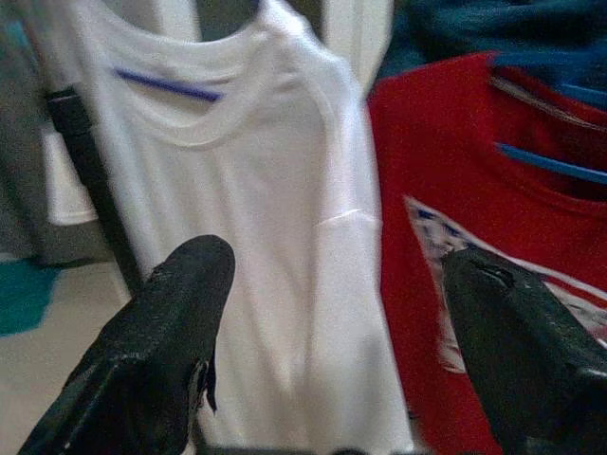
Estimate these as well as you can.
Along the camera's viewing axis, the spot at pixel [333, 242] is 0.236 m out.
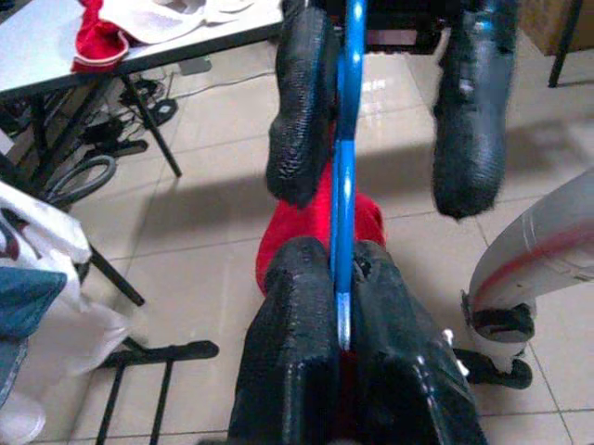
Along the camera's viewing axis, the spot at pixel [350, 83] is 0.082 m out.
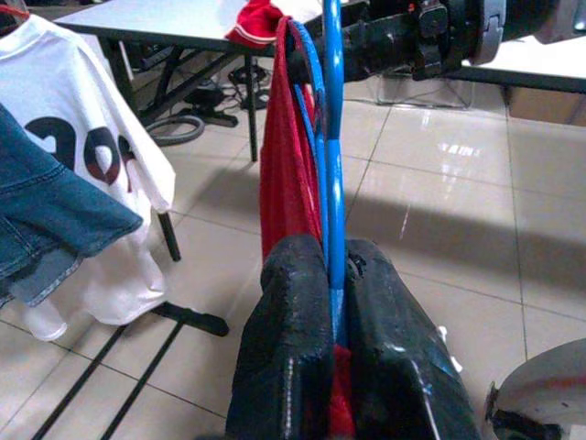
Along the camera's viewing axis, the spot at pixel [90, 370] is 0.899 m out.
